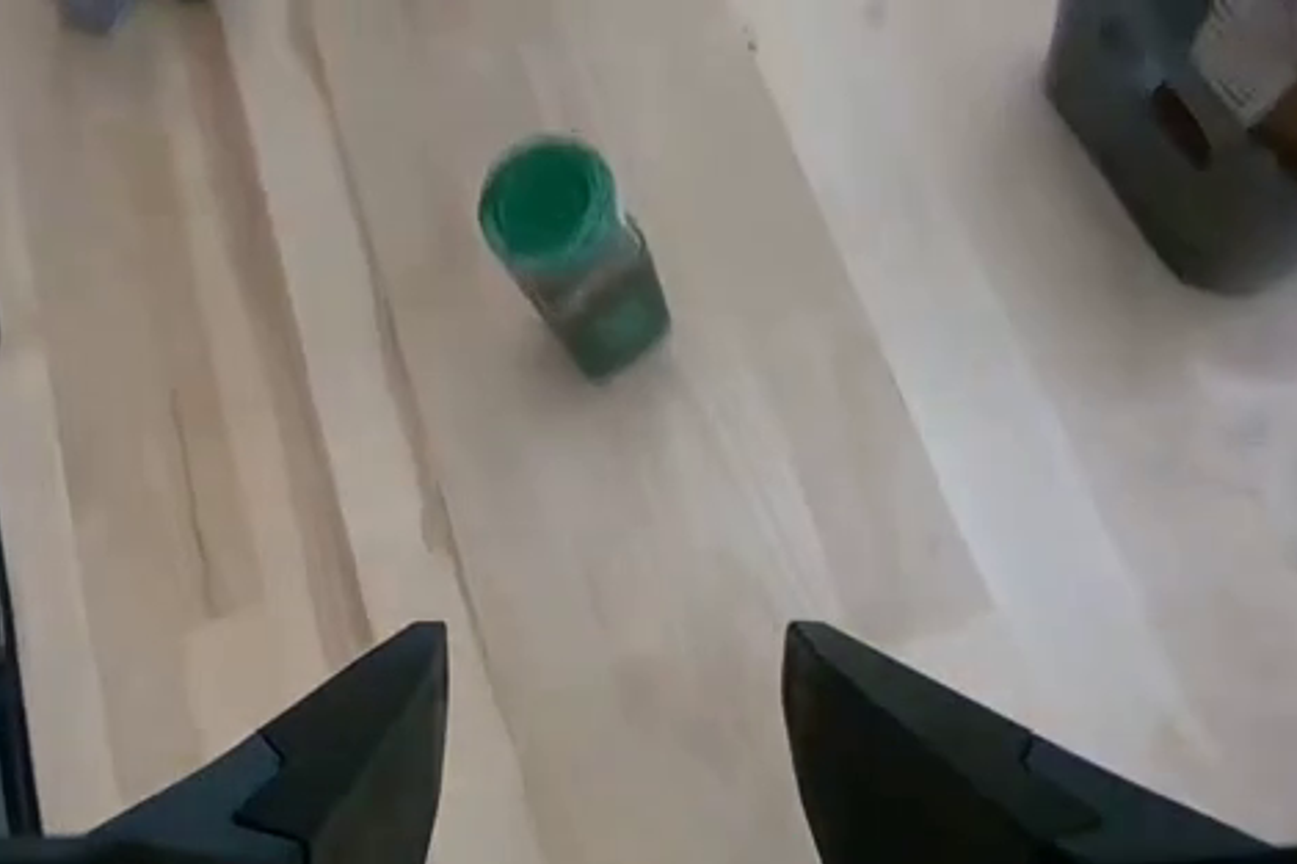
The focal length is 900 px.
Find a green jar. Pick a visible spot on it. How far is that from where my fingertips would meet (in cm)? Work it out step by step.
Where the fingertips would meet: pixel (617, 651), depth ≈ 10.9 cm
Green jar: pixel (561, 230), depth ≈ 27.8 cm
Forward = object depth − fingertip depth = 27.8 − 10.9 = 16.9 cm
Right of the fingertips ≈ -0.1 cm
Down from the fingertips ≈ -10.2 cm
Straight-line distance = √(forward² + right² + down²) = √(16.9² + (-0.1)² + (-10.2)²) = 19.7 cm
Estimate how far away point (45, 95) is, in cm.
49.6
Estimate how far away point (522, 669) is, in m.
0.364
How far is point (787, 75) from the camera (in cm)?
37.7
